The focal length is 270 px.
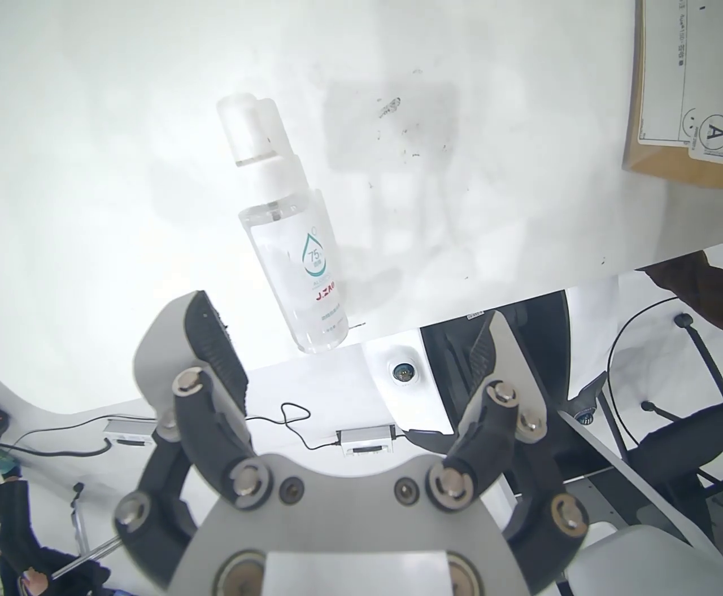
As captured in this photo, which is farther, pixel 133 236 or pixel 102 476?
pixel 102 476

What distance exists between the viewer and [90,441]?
4.339ft

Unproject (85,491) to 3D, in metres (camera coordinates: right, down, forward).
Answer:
(-1.760, 1.262, 1.601)

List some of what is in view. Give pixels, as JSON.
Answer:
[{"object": "small clear spray bottle", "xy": [288, 248]}, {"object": "box", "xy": [678, 84]}]

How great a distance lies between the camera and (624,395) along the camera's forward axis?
49.55 inches

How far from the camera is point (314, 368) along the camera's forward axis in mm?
1090

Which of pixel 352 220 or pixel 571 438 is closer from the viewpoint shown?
pixel 352 220

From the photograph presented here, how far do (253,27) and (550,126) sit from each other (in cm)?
16.2

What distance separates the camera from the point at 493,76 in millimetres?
130

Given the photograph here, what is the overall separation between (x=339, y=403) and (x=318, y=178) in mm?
1174

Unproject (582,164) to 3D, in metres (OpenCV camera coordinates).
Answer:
(0.139, -0.082, 0.152)

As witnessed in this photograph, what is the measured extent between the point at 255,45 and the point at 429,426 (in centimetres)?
79.3

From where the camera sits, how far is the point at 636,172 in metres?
0.145

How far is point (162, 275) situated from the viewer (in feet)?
0.608

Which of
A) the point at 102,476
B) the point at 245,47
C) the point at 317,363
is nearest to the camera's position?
the point at 245,47

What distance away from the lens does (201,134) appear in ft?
0.460

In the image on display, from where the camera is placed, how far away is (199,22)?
0.375 feet

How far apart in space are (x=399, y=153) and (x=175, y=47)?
4.82 inches
